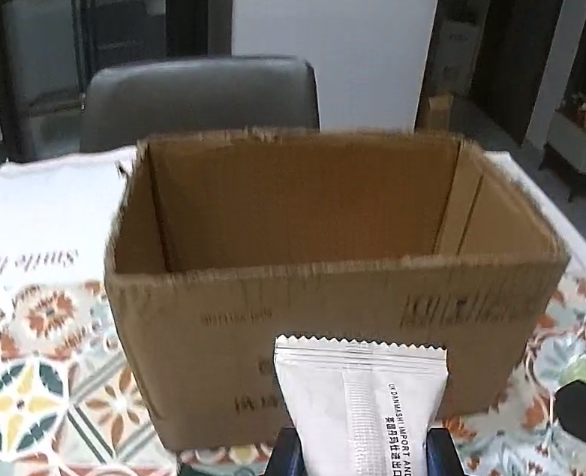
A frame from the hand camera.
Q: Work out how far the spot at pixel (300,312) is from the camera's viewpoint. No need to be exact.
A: 205 mm
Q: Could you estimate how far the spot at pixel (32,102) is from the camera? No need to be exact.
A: 1430 mm
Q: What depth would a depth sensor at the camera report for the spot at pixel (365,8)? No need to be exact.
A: 1244 mm
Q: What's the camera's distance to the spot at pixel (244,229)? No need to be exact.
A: 349 mm
